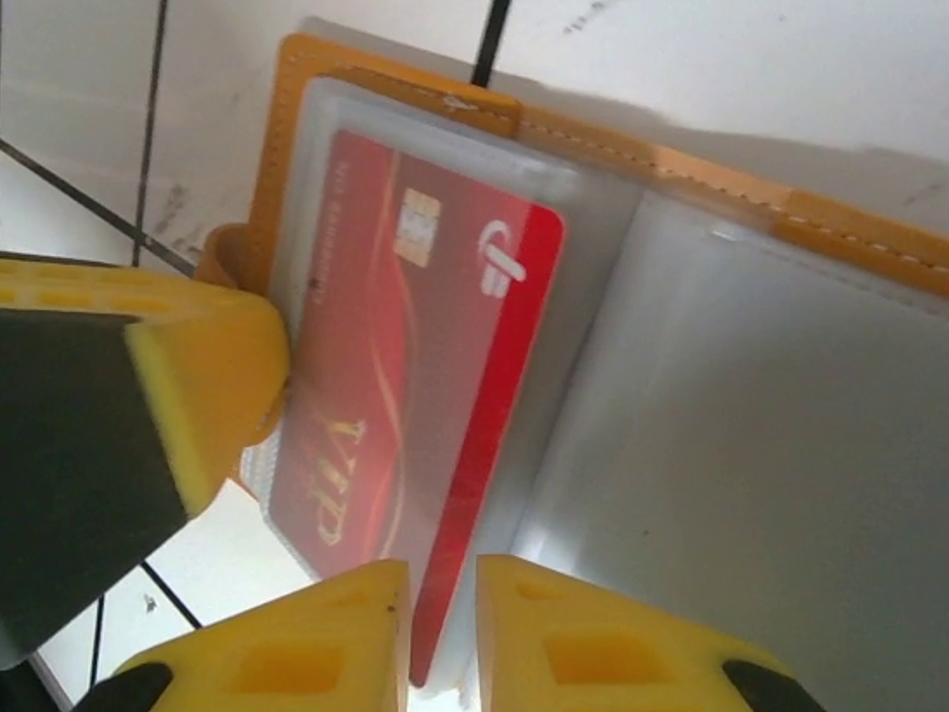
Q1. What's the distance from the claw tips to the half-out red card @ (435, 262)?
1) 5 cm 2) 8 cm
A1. 1

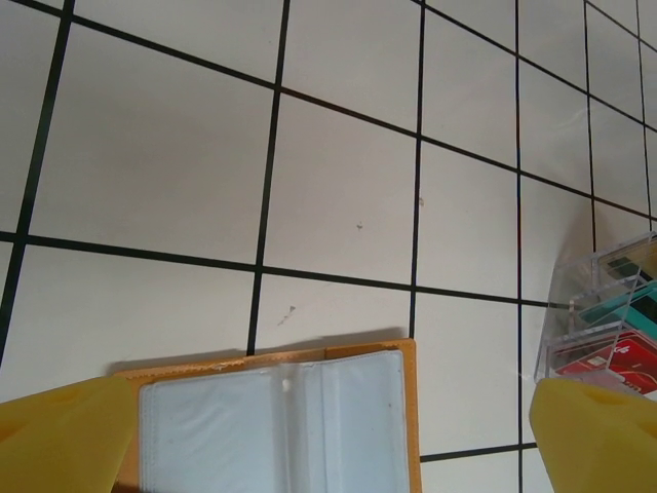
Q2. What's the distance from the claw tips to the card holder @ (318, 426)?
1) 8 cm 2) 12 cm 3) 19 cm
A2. 2

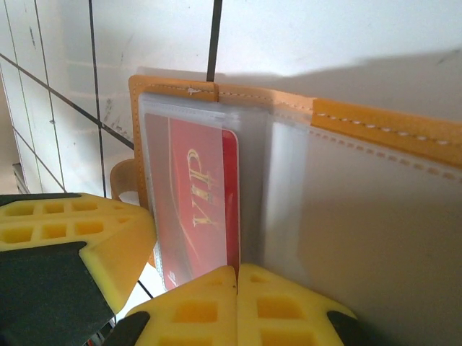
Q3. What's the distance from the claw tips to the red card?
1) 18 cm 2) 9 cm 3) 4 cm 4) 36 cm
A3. 3

